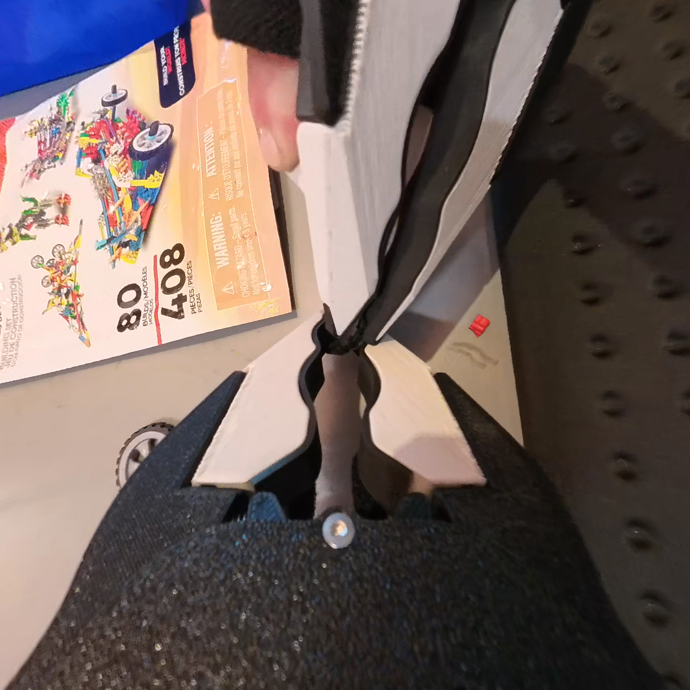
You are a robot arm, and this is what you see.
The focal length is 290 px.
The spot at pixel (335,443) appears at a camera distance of 0.147 m.
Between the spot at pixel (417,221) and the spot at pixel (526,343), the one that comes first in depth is the spot at pixel (417,221).
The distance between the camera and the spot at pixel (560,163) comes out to 0.130 m.
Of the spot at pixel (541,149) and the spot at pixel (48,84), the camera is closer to the spot at pixel (541,149).
